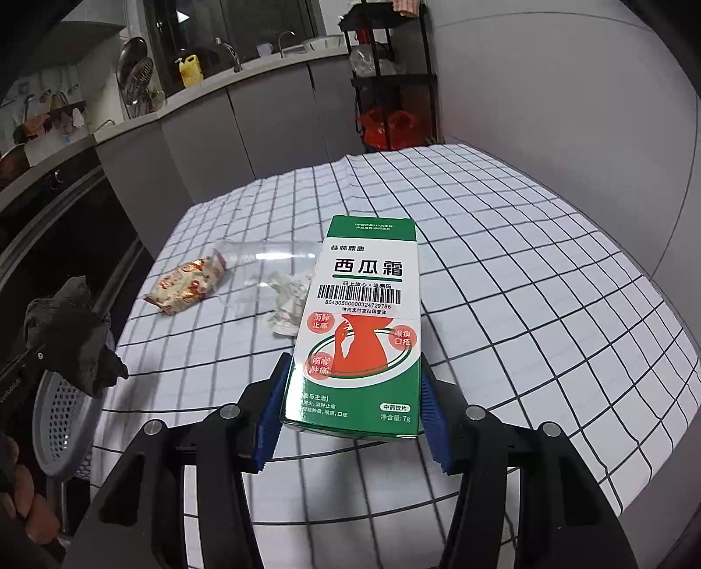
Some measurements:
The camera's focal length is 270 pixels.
Relative to the camera, pixel (422, 184) is deeper than the box at (364, 333) by 29 centimeters.
From the lens, pixel (325, 135) is about 104 centimeters away.
The depth offset of pixel (418, 197) relative to pixel (302, 341) is 26 centimeters.
The camera is separated from pixel (387, 154) by 52 centimeters.
